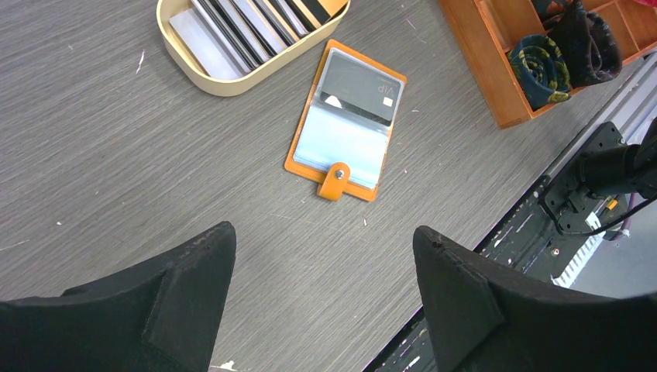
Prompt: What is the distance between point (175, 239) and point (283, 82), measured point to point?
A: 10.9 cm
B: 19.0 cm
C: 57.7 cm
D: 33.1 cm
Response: B

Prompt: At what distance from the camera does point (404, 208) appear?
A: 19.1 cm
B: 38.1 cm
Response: B

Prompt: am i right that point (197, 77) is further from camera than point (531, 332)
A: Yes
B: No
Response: A

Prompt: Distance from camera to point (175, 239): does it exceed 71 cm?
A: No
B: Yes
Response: A

